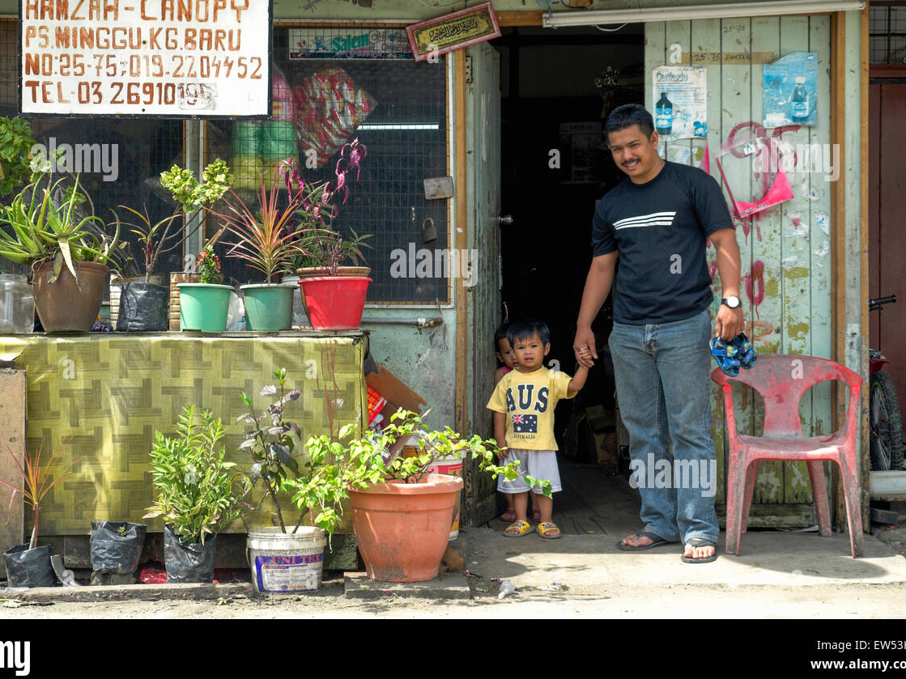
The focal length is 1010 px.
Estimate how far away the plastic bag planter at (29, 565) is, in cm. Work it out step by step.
Opposite edges: (5, 566), (52, 566)
Actual size: about 23.3 cm
Apparent size = 52 - 5 = 47 px
Depth = focal length * actual size / apparent size = 1010 * 23.3 / 47 = 500.7 cm
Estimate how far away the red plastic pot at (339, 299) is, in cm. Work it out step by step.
Opposite edges: (299, 281), (370, 281)
Actual size: about 37.8 cm
Apparent size = 370 - 299 = 71 px
Depth = focal length * actual size / apparent size = 1010 * 37.8 / 71 = 537.7 cm
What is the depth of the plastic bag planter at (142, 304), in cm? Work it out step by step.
Opposite edges: (119, 306), (168, 306)
Actual size: about 26.0 cm
Apparent size = 168 - 119 = 49 px
Depth = focal length * actual size / apparent size = 1010 * 26.0 / 49 = 535.9 cm
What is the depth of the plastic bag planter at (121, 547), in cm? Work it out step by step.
Opposite edges: (89, 544), (143, 544)
Actual size: about 26.8 cm
Apparent size = 143 - 89 = 54 px
Depth = focal length * actual size / apparent size = 1010 * 26.8 / 54 = 501.3 cm
